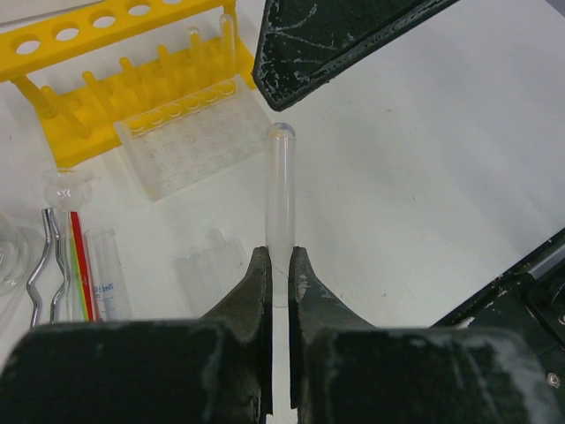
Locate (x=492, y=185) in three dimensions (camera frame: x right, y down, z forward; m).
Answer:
(0.219, -0.028, 0.366)

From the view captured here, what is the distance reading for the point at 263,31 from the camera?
0.297 ft

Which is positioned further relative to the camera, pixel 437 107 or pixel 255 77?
pixel 437 107

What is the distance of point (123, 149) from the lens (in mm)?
349

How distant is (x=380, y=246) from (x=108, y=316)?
0.250m

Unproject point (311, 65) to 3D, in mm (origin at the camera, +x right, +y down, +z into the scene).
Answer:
(6, -39, 93)

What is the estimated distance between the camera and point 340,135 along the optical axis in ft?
1.227

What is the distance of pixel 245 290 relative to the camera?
0.320ft

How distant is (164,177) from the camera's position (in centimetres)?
34.0

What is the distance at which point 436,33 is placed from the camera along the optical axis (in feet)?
1.455

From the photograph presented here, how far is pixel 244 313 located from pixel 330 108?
1.120ft

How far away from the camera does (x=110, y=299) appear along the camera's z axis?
0.961 ft

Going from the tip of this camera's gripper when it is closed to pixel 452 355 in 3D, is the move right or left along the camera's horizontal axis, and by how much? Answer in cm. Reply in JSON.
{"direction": "right", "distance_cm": 1.8}

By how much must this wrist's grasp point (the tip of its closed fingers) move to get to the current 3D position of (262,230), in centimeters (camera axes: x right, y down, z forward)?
(-2.2, -0.1, 18.0)

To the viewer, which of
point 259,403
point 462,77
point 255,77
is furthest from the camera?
point 462,77

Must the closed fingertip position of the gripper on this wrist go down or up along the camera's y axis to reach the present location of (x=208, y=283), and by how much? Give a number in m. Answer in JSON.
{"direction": "down", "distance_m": 0.045}

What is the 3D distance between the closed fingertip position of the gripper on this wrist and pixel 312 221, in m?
0.189

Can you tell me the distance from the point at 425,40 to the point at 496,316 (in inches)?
13.39

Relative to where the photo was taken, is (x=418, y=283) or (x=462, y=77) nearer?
(x=418, y=283)

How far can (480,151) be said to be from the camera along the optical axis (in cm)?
38.1

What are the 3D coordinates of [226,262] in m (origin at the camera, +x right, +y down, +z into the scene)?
(-0.056, 0.047, 0.314)

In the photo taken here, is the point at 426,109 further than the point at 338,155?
Yes

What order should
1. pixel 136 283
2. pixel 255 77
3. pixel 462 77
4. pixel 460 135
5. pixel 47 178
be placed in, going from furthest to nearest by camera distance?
1. pixel 462 77
2. pixel 460 135
3. pixel 47 178
4. pixel 136 283
5. pixel 255 77

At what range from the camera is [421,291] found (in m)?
0.318

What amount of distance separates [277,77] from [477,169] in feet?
1.136

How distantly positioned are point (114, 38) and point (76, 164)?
0.420 feet

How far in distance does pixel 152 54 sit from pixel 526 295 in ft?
1.530
